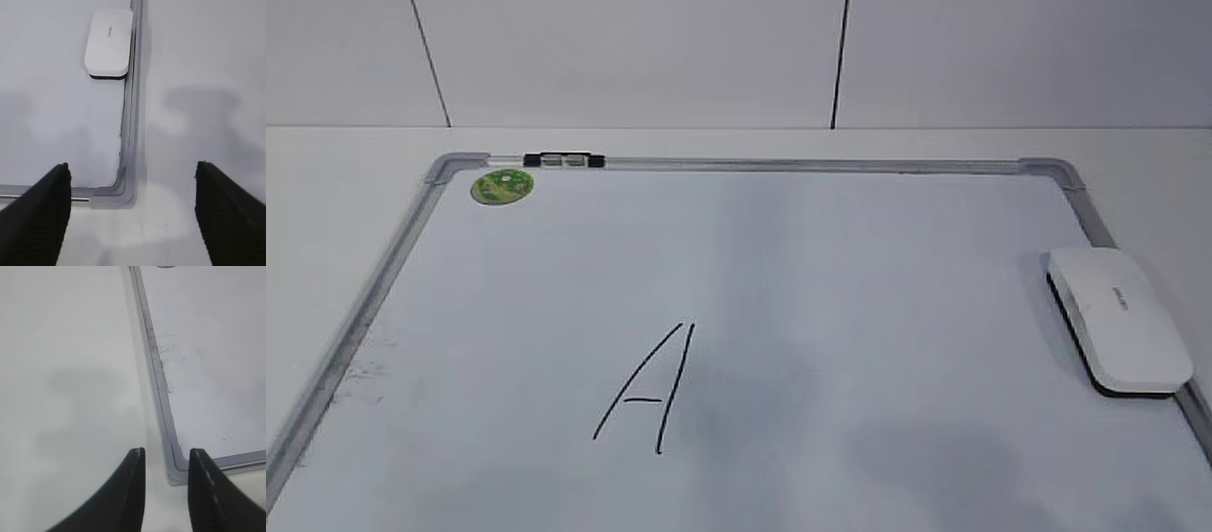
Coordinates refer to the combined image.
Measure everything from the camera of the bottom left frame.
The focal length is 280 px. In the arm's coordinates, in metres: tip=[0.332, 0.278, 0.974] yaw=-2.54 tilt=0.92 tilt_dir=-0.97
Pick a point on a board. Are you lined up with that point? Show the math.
Board: at (236, 381)
Spot straight below the gripper: (164, 526)
Offset right in the image ≈ 0.092 m
Offset up in the image ≈ 0.169 m
Image right, in the arm's axes = (cos(yaw), sin(yaw)) = (cos(-2.54), sin(-2.54)) = (-0.824, -0.566)
Image up, in the arm's axes = (-sin(yaw), cos(yaw)) = (0.566, -0.824)
Move = offset right * image right + offset up * image up = 0.092 * (-0.824, -0.566) + 0.169 * (0.566, -0.824) = (0.020, -0.191) m
New position = tip + move = (0.332, 0.278) + (0.020, -0.191) = (0.352, 0.087) m
Length of the move = sqrt(0.020^2 + (-0.191)^2) = 0.192 m
Lined up (within 0.02 m)? 0.192 >= 0.02, so no
